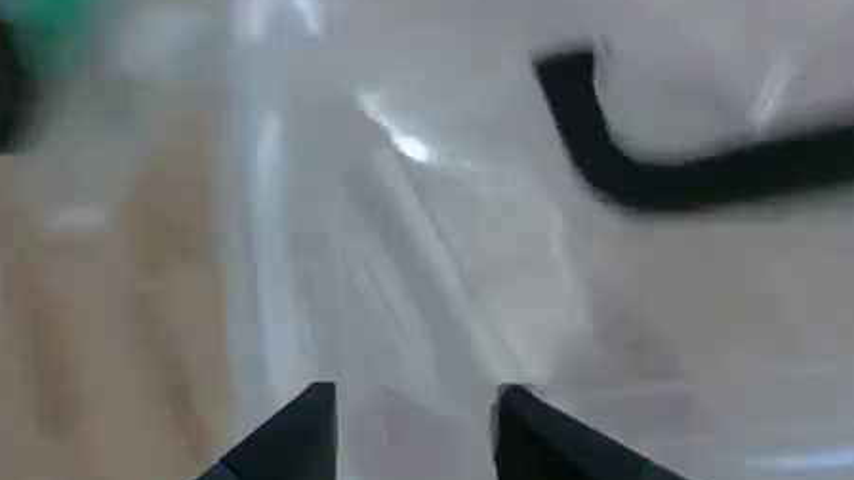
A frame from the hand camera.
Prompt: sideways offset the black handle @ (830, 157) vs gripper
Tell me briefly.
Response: The side-to-side move that centers the gripper on the black handle @ (830, 157) is 0.166m right.

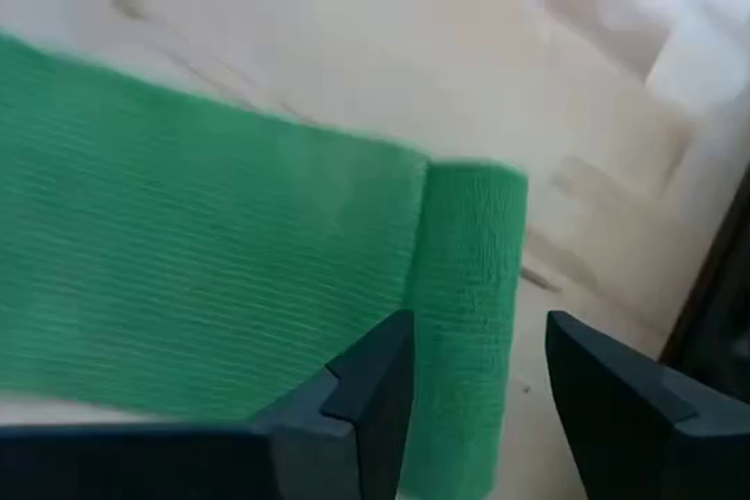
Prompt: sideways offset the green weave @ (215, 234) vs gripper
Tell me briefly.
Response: The side-to-side move that centers the gripper on the green weave @ (215, 234) is 0.081m left.

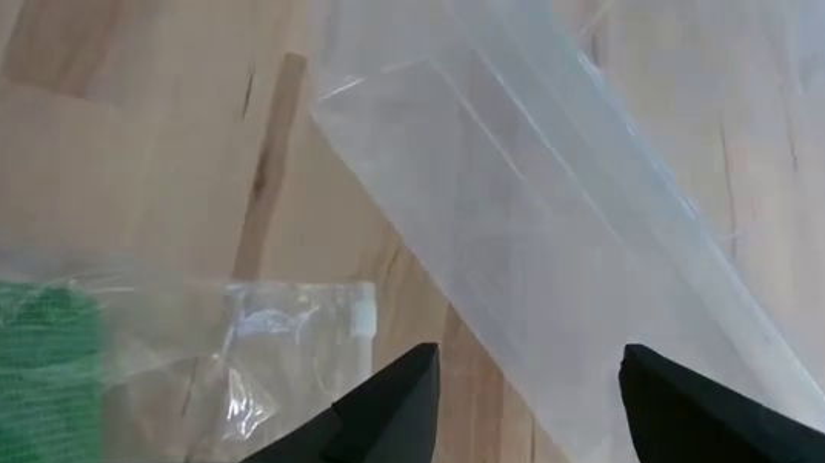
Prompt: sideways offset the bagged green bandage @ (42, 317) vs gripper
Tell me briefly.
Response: The side-to-side move that centers the gripper on the bagged green bandage @ (42, 317) is 0.153m left.

